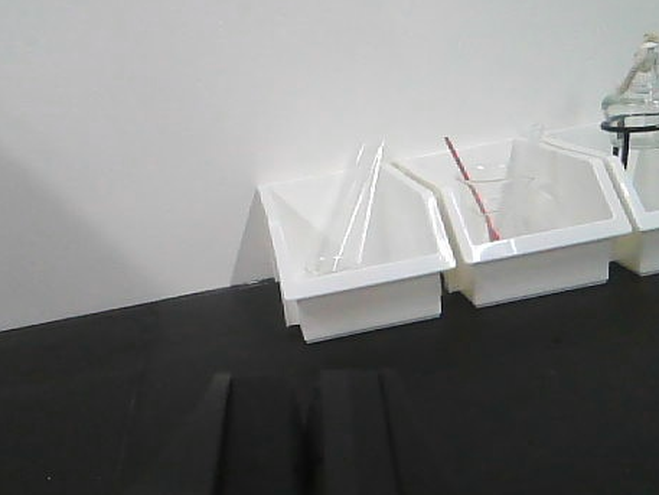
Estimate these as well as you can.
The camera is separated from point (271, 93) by 79.7 cm.
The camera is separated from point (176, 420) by 56.0 cm.
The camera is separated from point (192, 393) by 60.0 cm.
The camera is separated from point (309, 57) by 79.3 cm.
